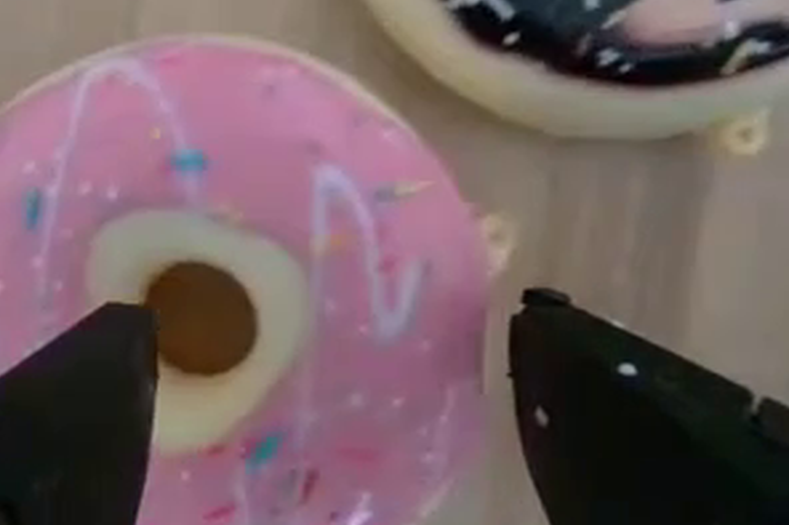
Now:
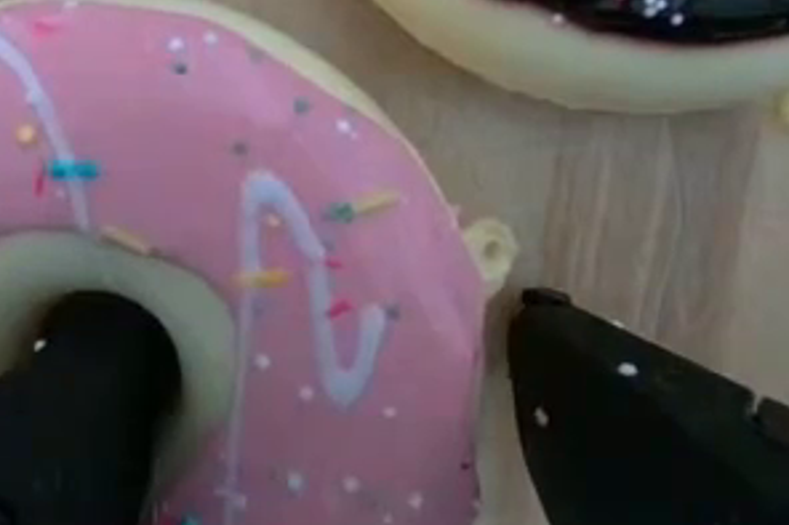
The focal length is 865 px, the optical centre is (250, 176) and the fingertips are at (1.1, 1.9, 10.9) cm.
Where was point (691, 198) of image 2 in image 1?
[656, 209]
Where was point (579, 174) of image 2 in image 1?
[567, 189]
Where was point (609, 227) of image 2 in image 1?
[593, 231]
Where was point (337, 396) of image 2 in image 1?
[386, 332]
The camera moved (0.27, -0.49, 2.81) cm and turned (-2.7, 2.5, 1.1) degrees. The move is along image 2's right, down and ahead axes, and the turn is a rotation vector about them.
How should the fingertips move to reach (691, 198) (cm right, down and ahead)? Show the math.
Match in image 1: (656, 209)
Lens distortion: small
Corrected for the turn = (656, 209) rotated by (2.7, -2.5, -1.1) degrees = (611, 161)
Disparity in x = 611 − 691 = -80 px
Pixels from centre = 611 − 250 = 361 px
Depth = (focal length × move right − pixels from centre × move ahead) / disparity = (865 × 0.27 − 361 × 2.81) / (-80) = (233.55 − 1014.41) / (-80) = -780.86 / (-80) = 9.8 cm
Right of the camera = (x − centre x) × depth / focal length = (691 − 250) × 9.8 / 865 = 5.0 cm
Down from the camera = (y − centre y) × depth / focal length = (198 − 176) × 9.8 / 865 = 0.2 cm
Offset = (right, down, depth) − fingertips = (5.0, 0.2, 9.8) − (1.1, 1.9, 10.9) = (3.9, -1.7, -1.1) cm
Is that point where the fingertips would close? no
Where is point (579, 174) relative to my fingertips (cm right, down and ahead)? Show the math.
Match in image 1: (567, 189)
Lens distortion: small
Corrected for the turn = (567, 189) rotated by (2.7, -2.5, -1.1) degrees = (525, 143)
Disparity in x = 525 − 579 = -54 px
Pixels from centre = 525 − 250 = 275 px
Depth = (focal length × move right − pixels from centre × move ahead) / disparity = (865 × 0.27 − 275 × 2.81) / (-54) = (233.55 − 772.75) / (-54) = -539.2 / (-54) = 10.0 cm
Right of the camera = (x − centre x) × depth / focal length = (579 − 250) × 10.0 / 865 = 3.8 cm
Down from the camera = (y − centre y) × depth / focal length = (174 − 176) × 10.0 / 865 = 0.0 cm
Offset = (right, down, depth) − fingertips = (3.8, 0.0, 10.0) − (1.1, 1.9, 10.9) = (2.7, -1.9, -0.9) cm
Is that point where the fingertips would close? no
